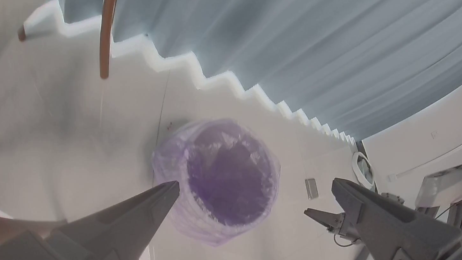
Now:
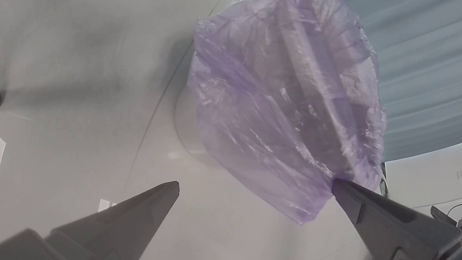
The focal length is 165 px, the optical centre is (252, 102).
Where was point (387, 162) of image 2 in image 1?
[364, 140]
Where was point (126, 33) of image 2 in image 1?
[117, 155]
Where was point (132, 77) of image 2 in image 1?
[133, 181]
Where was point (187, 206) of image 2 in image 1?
[188, 238]
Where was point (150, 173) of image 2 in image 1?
[163, 228]
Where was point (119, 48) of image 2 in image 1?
[118, 167]
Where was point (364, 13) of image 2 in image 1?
[290, 48]
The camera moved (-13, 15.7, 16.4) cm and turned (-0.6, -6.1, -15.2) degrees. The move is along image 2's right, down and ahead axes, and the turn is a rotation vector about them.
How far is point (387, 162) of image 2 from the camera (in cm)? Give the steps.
Same point in image 1: (364, 140)
Lens distortion: too large to triangulate
Depth ≈ 151.5 cm
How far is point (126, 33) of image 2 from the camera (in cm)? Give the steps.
Same point in image 1: (117, 155)
Lens distortion: too large to triangulate
Depth ≈ 22.3 cm
